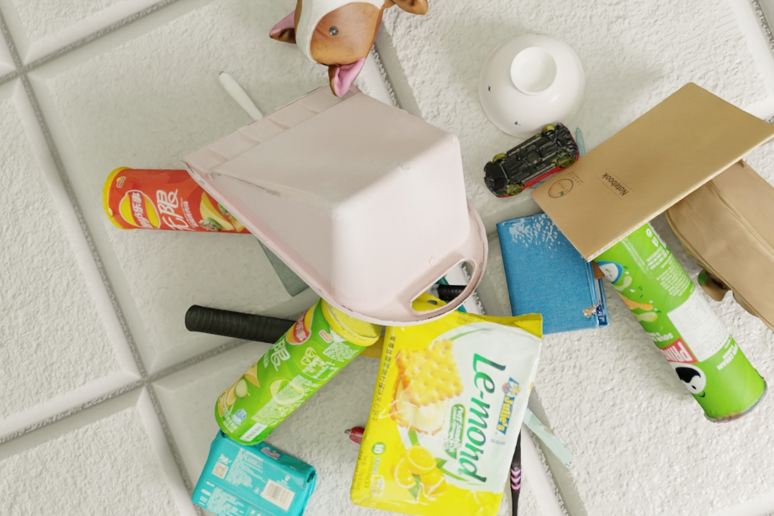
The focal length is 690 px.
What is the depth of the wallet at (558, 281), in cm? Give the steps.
Opposite edges: (542, 213), (563, 332)
Real size ≈ 13.2 cm
Size in pixels = √((563 - 542)² + (332 - 213)²) = 121 px
Distance from the camera = focal length · real size / size in pixels = 690 · 13.2 / 121 = 75.3 cm
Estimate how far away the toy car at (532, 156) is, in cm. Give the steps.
Opposite edges: (486, 187), (574, 136)
Real size ≈ 11.1 cm
Size in pixels = √((574 - 486)² + (187 - 136)²) = 102 px
Distance from the camera = focal length · real size / size in pixels = 690 · 11.1 / 102 = 75.1 cm
